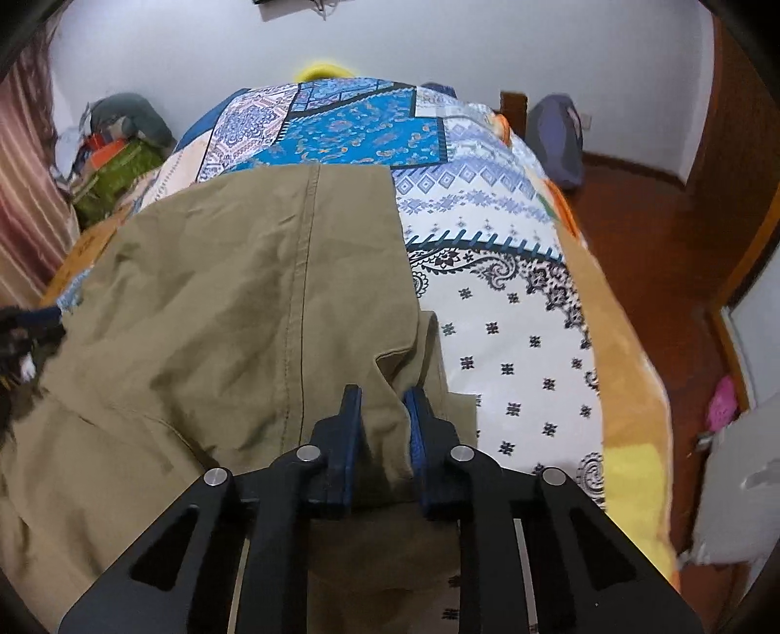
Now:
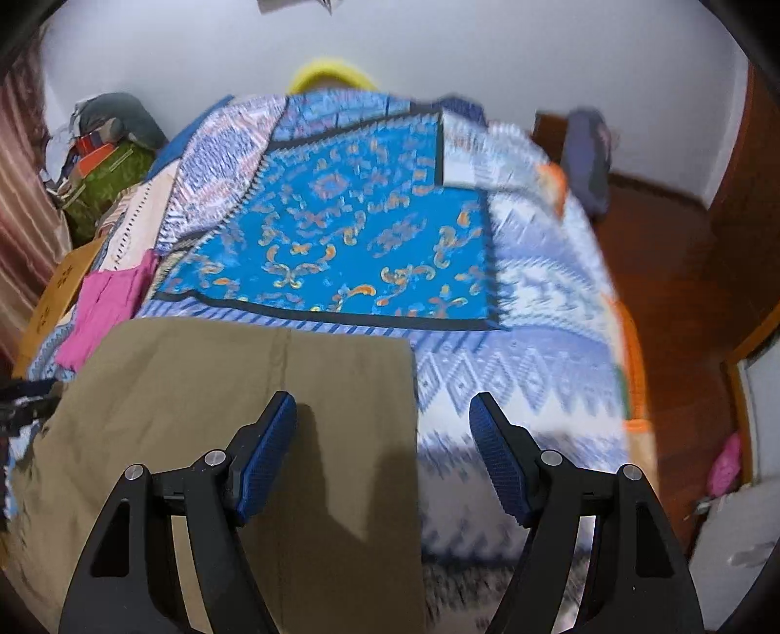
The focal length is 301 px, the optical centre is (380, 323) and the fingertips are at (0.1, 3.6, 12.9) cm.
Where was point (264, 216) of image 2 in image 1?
[297, 141]
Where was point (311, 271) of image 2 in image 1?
[332, 157]
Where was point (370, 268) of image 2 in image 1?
[369, 152]
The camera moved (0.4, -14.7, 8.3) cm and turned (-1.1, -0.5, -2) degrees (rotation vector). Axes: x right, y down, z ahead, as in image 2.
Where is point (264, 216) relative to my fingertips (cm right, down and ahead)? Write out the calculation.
Same point in image 1: (297, 141)
Lens distortion: too large to triangulate
Estimated depth ≈ 24.1 cm
Right of the camera ≈ -10.3 cm
Down from the camera ≈ -9.5 cm
Offset = (right, down, depth) − fingertips = (-10.3, -9.5, 24.1) − (0.1, 3.6, 12.9) = (-10.4, -13.1, 11.2) cm
Would closing now pinch that exact spot? no
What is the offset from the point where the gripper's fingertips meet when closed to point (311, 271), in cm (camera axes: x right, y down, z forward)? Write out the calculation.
Same point in image 1: (332, 157)
Lens distortion: too large to triangulate
Estimated depth ≈ 19.4 cm
Right of the camera ≈ -4.6 cm
Down from the camera ≈ -3.5 cm
Offset = (right, down, depth) − fingertips = (-4.6, -3.5, 19.4) − (0.1, 3.6, 12.9) = (-4.7, -7.1, 6.5) cm
Would closing now pinch that exact spot? no
